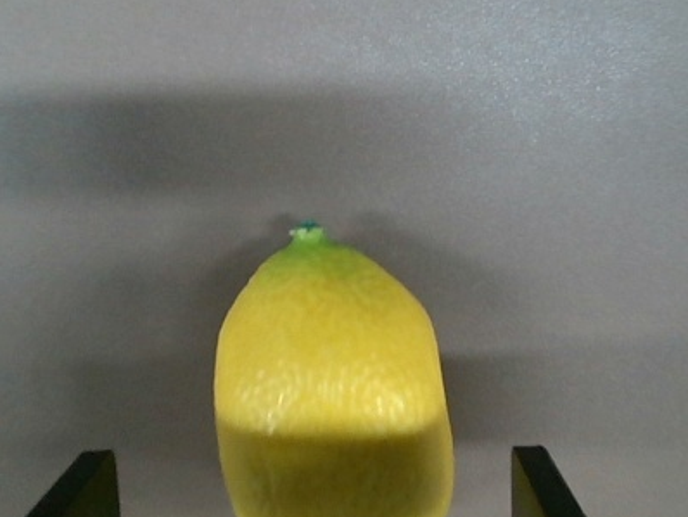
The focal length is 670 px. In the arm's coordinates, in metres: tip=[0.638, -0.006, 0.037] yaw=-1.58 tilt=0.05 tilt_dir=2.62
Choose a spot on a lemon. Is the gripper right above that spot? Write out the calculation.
Lemon: at (331, 410)
Going straight down, the gripper lands at: (316, 457)
Gap right in the image ≈ 0.005 m
Gap up in the image ≈ 0.022 m
Image right, in the arm's axes = (cos(yaw), sin(yaw)) = (cos(-1.58), sin(-1.58)) = (-0.009, -1.000)
Image up, in the arm's axes = (-sin(yaw), cos(yaw)) = (1.000, -0.009)
Move = gap right × image right + gap up × image up = 0.005 × (-0.009, -1.000) + 0.022 × (1.000, -0.009) = (0.022, -0.005) m
Goal = tip + move = (0.638, -0.006) + (0.022, -0.005) = (0.660, -0.011) m
Distance to move = √(0.022² + (-0.005)²) = 0.023 m
Lined up (within 0.02 m)? 0.023 ≥ 0.02, so no
